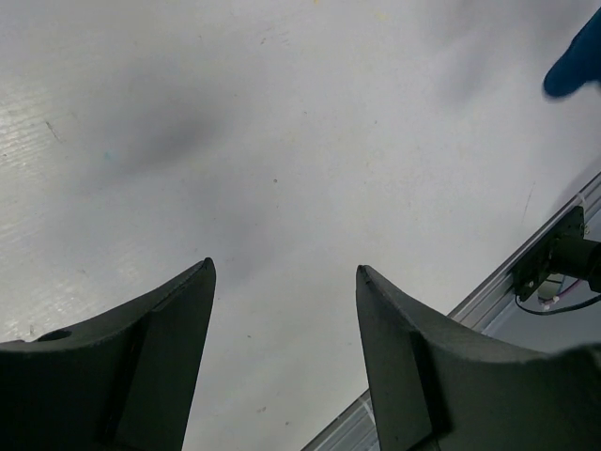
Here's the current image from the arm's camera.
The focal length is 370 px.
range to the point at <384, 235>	15.8 inches
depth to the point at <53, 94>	8.9 inches
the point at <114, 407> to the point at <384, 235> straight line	14.0 inches
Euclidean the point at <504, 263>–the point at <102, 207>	21.1 inches
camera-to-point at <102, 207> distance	9.9 inches
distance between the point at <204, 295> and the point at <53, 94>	7.3 inches
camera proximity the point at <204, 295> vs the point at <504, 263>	the point at <204, 295>
